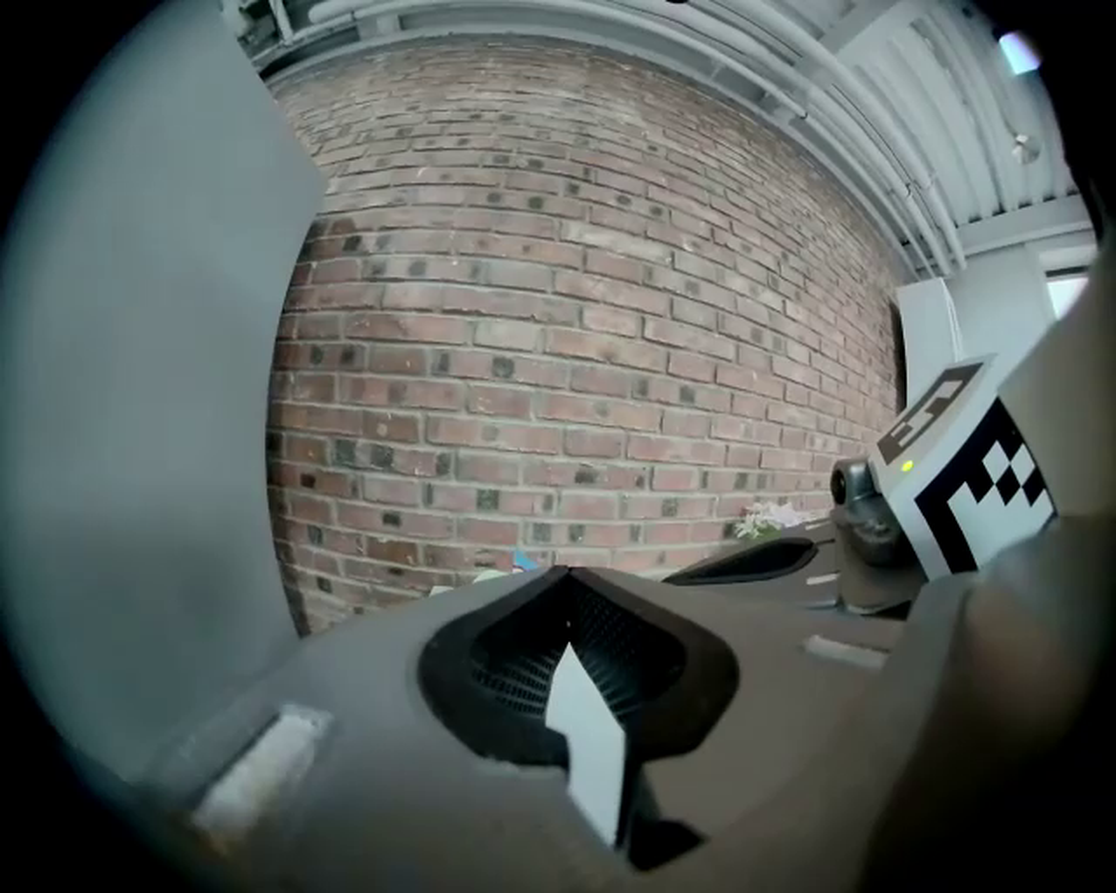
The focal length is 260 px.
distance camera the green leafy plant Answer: 47.8 cm
